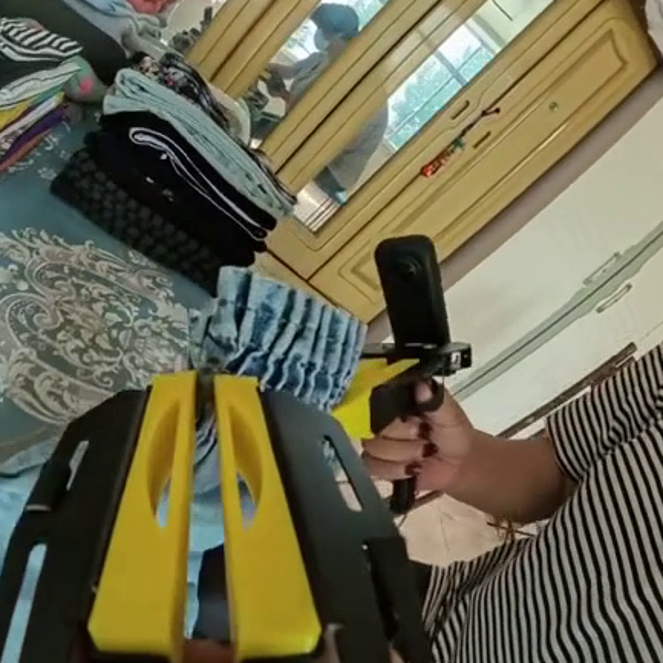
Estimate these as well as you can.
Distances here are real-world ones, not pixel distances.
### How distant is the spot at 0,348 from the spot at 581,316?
Around 10.3 feet

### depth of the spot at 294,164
Around 6.6 feet

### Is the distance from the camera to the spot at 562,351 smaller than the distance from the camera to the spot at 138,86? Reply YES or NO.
NO

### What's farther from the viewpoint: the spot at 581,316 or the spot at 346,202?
The spot at 581,316

